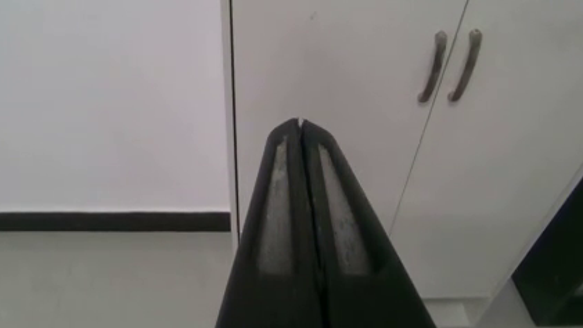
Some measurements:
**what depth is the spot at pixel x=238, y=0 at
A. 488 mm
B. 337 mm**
A

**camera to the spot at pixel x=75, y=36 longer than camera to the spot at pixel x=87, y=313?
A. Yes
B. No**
B

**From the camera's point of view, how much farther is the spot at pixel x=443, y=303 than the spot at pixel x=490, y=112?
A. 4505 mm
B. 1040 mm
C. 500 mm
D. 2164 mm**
C

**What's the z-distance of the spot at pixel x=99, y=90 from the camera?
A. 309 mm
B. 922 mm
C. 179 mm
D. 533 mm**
B

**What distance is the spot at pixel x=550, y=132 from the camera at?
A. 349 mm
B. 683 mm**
B

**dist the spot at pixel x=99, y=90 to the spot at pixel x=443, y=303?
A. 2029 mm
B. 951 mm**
B

